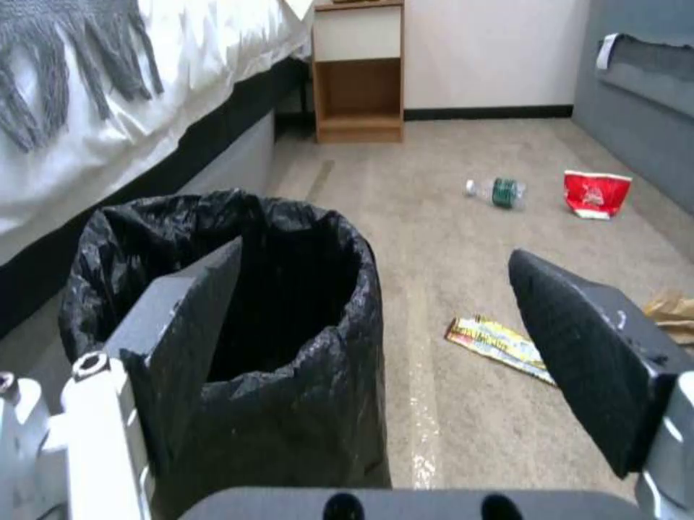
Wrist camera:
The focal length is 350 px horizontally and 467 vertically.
how far apart the point at column 528, row 211 and the point at column 215, row 182
In cm, please.
Answer: Around 87.0 cm
Is distance camera to the point at column 444, row 85 smaller than 84 cm?
Answer: No
Is the separation between the point at column 152, row 29 and the camera under 28 cm?
Answer: No
Quick one: depth of the point at column 215, row 182? In cm, please.
Answer: Around 85.8 cm
how far away is the point at column 470, row 157 from the camera in this shot
In cm, please.
Answer: Around 139.1 cm
How far is the point at column 259, row 172 from where the picture was taken? In cm, please.
Answer: Around 115.8 cm
delta depth the point at column 528, row 211 vs the point at column 25, row 106? In cm, please.
Answer: Around 67.0 cm
